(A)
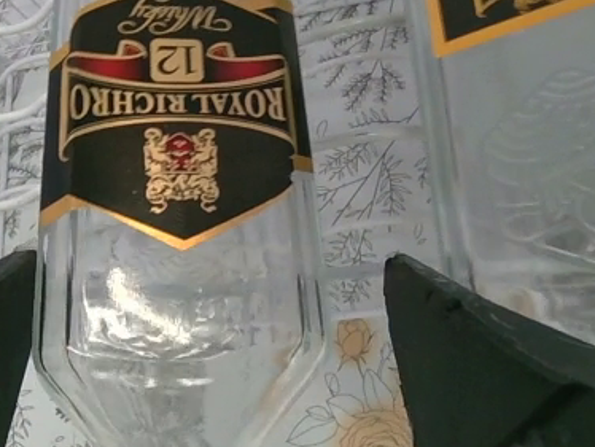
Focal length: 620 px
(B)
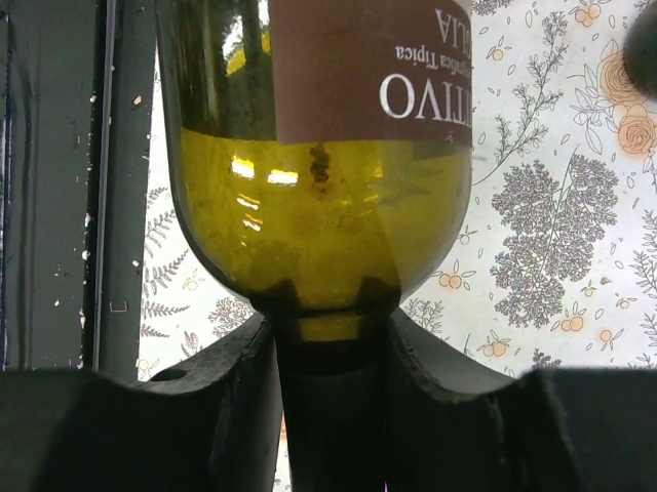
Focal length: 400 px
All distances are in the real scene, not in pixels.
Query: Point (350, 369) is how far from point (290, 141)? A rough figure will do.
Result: ~6 cm.
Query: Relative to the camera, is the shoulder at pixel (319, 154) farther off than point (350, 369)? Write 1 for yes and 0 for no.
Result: 0
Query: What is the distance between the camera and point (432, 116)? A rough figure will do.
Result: ~7 cm.
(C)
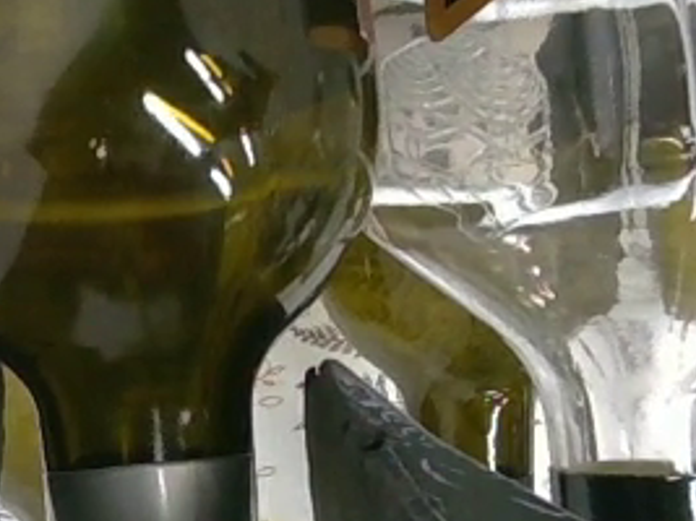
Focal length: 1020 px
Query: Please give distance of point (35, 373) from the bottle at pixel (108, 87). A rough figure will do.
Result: ~4 cm.
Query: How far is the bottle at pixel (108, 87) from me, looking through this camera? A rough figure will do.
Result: ~11 cm.
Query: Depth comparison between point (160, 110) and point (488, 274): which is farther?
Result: Point (488, 274).
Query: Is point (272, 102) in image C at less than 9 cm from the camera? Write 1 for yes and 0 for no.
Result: 0
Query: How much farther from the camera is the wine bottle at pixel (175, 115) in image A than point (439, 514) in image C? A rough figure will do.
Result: 5 cm.
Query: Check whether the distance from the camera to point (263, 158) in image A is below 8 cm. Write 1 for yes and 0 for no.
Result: 0
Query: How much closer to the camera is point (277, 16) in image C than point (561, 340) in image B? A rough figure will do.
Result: 18 cm.
